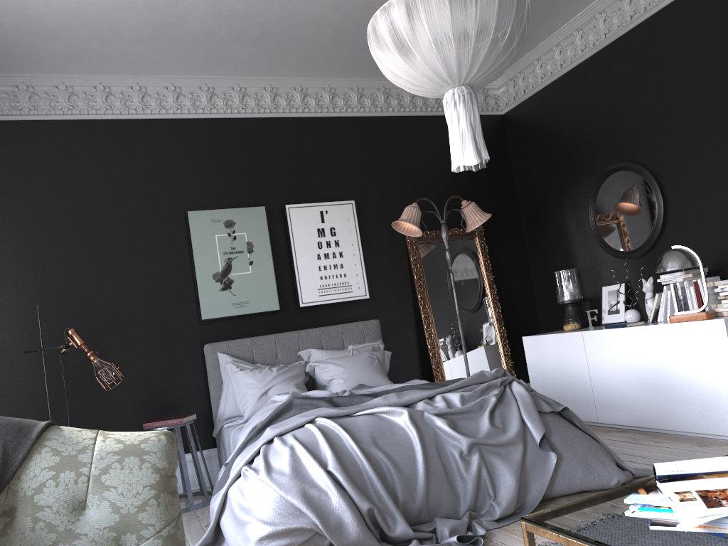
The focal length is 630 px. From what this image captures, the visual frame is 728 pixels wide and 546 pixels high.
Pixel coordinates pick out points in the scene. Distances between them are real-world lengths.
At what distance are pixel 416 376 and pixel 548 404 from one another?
2671 millimetres

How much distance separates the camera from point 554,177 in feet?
22.6

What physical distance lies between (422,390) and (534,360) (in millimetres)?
2620

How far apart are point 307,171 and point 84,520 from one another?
5.13 meters

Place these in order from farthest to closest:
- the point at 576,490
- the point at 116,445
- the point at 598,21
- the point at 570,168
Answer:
the point at 570,168 > the point at 598,21 > the point at 576,490 > the point at 116,445

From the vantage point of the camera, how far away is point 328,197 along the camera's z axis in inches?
261

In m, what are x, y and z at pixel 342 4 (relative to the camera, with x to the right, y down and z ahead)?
(-0.18, -2.35, 5.27)

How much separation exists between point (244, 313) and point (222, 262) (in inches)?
21.0

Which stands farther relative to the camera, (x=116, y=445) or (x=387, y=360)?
(x=387, y=360)

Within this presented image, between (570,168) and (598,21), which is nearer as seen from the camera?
(598,21)

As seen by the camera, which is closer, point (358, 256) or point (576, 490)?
point (576, 490)

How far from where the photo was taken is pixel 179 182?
610 centimetres

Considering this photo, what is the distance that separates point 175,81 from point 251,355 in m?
2.75

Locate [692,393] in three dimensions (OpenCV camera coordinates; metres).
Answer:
(2.48, 0.82, 4.77)

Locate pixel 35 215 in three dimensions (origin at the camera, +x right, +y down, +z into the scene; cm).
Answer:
(-291, -63, 560)

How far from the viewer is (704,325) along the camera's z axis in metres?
4.60

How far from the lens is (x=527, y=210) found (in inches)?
290

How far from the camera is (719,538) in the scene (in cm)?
146

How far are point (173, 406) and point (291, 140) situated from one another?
2911mm

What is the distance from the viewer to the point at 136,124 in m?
6.02

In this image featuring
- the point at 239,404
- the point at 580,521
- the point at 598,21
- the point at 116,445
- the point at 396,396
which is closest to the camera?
the point at 580,521

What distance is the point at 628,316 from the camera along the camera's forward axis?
5637 millimetres

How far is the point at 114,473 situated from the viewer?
1874 mm
